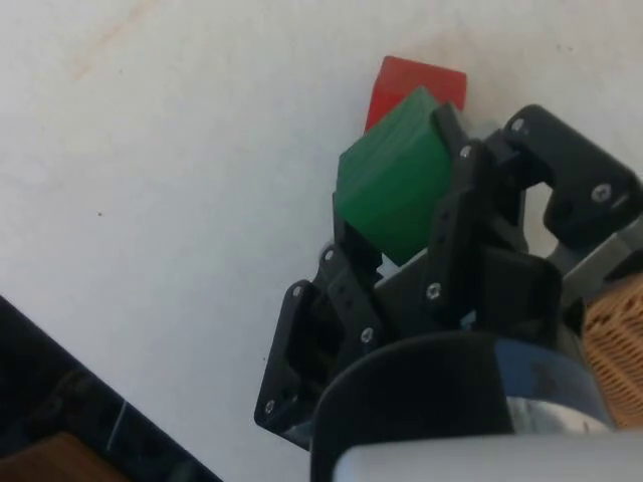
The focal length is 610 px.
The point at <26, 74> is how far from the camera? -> The depth is 41.7 cm.
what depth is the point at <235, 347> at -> Maybe 54.1 cm.
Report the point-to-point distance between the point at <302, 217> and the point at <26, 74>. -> It's about 21.0 cm.
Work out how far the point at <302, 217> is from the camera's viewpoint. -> It's about 44.0 cm away.
